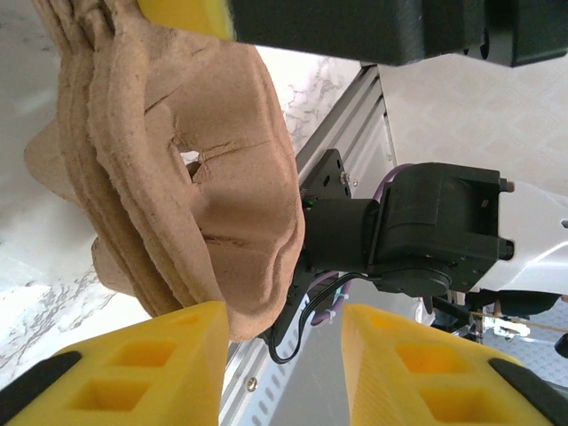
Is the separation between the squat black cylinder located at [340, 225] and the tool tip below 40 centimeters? Yes.
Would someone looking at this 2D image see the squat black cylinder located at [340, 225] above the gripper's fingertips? Yes.
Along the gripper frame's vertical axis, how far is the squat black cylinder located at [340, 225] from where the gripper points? Down 7.1 centimeters.
